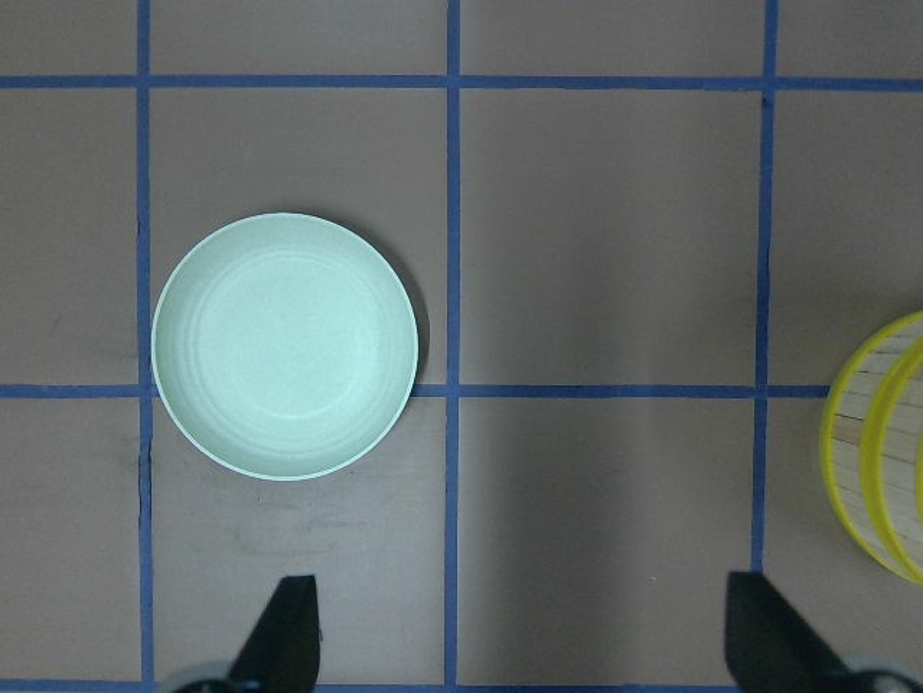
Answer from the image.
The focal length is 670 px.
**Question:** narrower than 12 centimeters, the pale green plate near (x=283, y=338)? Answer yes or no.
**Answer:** no

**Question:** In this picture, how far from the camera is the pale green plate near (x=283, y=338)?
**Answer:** around 52.2 centimeters

